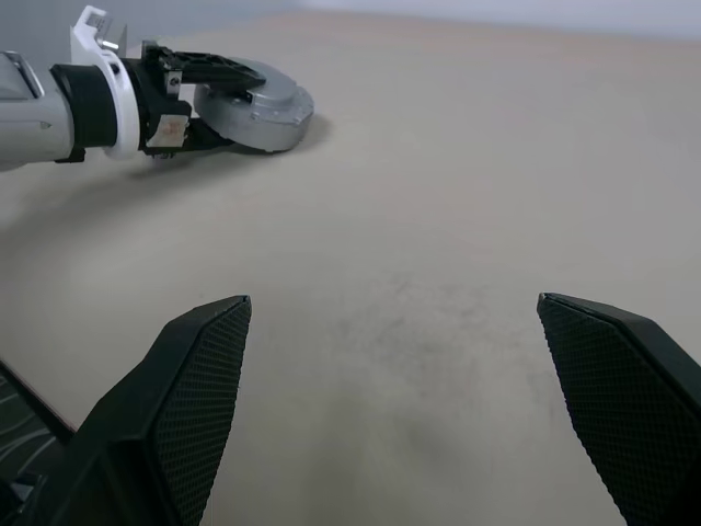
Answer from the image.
Prompt: Guess how far point x=187, y=204 is from the lens. Tell me briefly.
Response: 27.3 centimeters from the camera.

Prompt: Is point x=184, y=388 further back in the scene than point x=443, y=423? (Y/N)
Response: N

Prompt: How far apart are point x=187, y=204 and point x=76, y=87 in real space, point to point? Tell me briefly.
Response: It comes to 8.6 centimeters.

Prompt: Find the real distance, not the image one, between point x=443, y=423 and point x=184, y=388. Tell me briefly.
Response: approx 11.4 centimeters

Prompt: Point x=180, y=197 from point x=377, y=304, distance? Tell me briefly.
Response: roughly 15.7 centimeters

